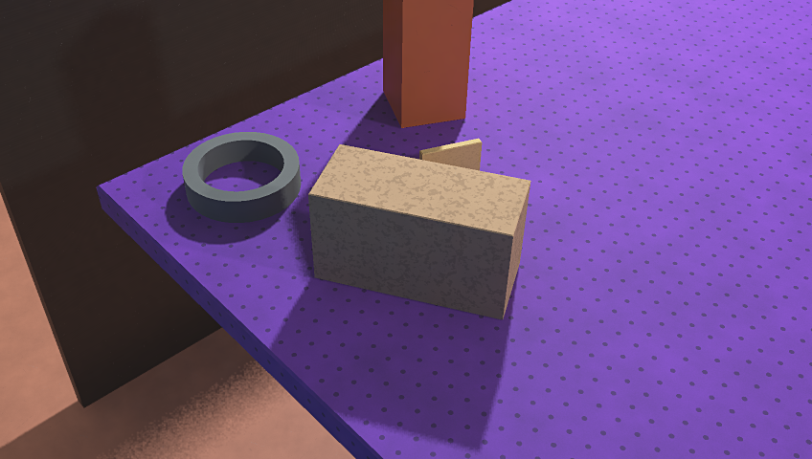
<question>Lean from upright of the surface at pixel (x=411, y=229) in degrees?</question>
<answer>0°</answer>
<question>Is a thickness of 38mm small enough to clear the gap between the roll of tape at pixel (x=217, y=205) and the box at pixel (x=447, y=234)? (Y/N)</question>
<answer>Y</answer>
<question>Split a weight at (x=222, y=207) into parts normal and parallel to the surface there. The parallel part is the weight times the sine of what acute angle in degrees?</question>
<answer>90°</answer>
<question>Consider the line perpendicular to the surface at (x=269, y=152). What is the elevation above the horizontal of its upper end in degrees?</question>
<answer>0°</answer>
